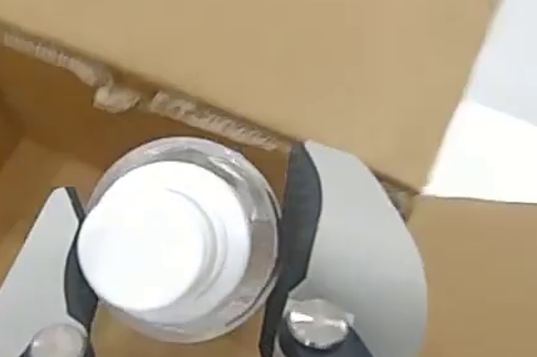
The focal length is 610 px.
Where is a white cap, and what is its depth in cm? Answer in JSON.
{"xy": [166, 247], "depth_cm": 9.6}
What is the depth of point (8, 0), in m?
0.363
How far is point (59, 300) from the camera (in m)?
0.096
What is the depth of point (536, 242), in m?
0.259
